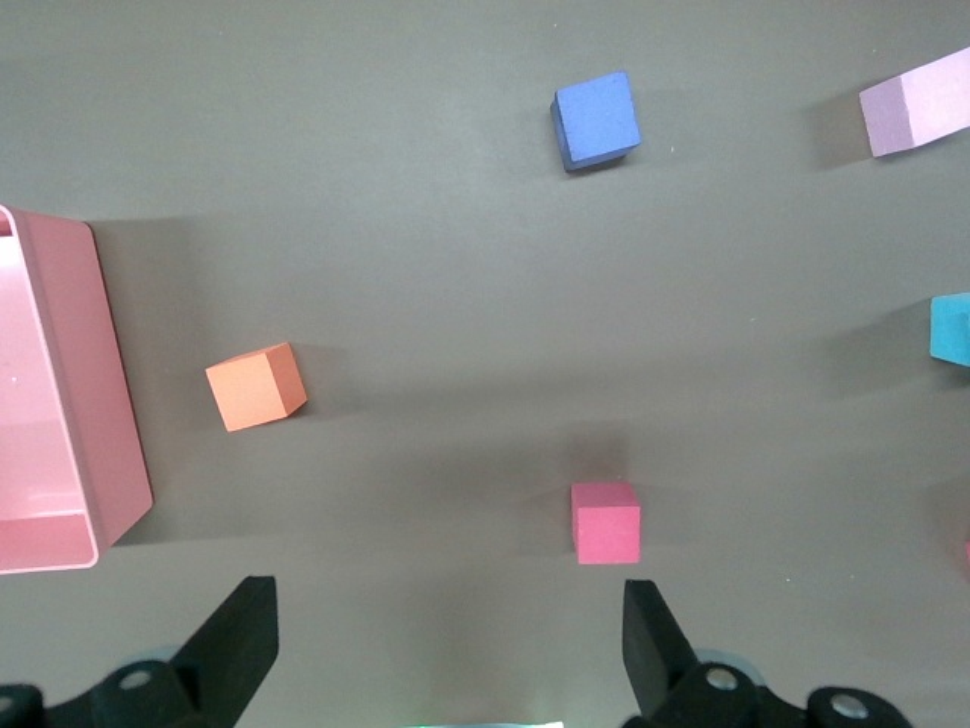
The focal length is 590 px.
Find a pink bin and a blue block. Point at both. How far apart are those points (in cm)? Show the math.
Pink bin: at (102, 492), depth ≈ 54.0 cm
Blue block: at (948, 310), depth ≈ 53.7 cm
Difference across the image ≈ 80.0 cm
Depth difference = 54.0 - 53.7 = 0.3 cm
Total distance = √(difference across the image² + depth difference²) = √(80.0² + 0.3²) = 80.0 cm
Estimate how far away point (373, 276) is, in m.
0.568
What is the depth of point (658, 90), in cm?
52.7
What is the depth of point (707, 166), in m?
0.540
